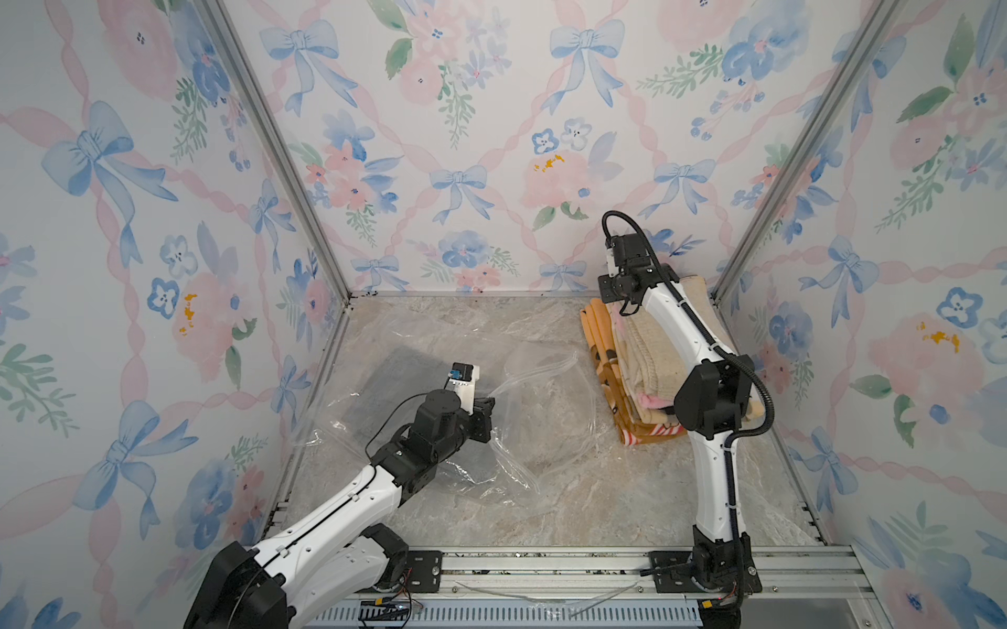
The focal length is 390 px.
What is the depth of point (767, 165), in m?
0.953
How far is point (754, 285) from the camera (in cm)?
112.5
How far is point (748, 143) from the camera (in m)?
0.916
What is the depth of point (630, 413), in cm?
92.9
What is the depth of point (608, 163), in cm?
95.5
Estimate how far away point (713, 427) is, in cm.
62.0
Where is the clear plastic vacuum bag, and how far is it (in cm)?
(546, 404), 99.5 cm
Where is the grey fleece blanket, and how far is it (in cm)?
(390, 378), 98.9 cm
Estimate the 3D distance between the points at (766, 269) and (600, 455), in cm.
68.4
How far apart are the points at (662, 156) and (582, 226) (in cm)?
25.5
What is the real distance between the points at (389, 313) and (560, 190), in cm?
60.8
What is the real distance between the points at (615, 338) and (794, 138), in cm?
61.2
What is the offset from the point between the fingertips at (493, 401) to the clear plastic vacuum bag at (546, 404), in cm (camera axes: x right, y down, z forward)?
12.7, 4.0, 18.2
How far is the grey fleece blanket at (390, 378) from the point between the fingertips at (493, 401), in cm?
32.1
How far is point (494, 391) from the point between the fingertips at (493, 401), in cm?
2.8
